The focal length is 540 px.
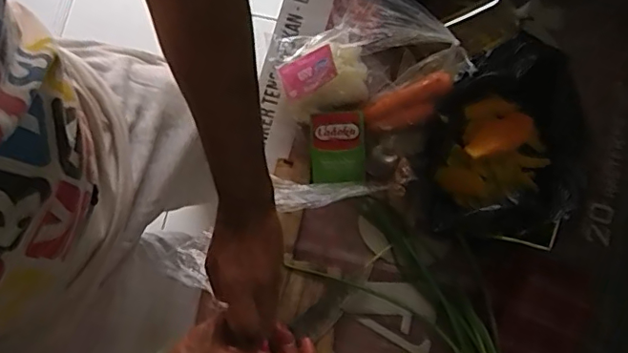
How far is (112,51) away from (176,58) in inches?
8.77

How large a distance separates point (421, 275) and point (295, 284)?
0.15m

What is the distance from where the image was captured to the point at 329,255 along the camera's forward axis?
647mm

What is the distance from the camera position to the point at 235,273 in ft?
1.62

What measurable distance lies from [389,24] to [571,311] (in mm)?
377

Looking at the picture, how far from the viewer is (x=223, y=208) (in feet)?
1.68

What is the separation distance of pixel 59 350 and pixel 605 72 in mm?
692

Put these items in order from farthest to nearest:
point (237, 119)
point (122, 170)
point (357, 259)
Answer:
1. point (357, 259)
2. point (122, 170)
3. point (237, 119)

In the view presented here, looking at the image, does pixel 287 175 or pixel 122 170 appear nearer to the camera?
pixel 122 170

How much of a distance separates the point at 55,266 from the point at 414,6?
0.44 metres

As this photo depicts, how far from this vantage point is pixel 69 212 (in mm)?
358

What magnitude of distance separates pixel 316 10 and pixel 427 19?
18.1cm

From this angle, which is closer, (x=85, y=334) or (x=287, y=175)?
(x=85, y=334)

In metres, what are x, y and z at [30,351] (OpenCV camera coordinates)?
(-0.239, 0.147, 0.453)

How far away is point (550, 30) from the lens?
0.70 meters

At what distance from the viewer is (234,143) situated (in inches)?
18.91

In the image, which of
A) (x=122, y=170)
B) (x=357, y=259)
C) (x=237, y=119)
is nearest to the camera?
(x=237, y=119)

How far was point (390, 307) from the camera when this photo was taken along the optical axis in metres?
0.63

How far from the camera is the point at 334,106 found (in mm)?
658

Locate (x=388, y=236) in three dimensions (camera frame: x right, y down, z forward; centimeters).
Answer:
(9.0, 7.2, 64.7)

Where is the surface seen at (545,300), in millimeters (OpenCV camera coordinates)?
(257, 137, 598)

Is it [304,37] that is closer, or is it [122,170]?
[122,170]

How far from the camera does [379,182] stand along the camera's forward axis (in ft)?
2.14
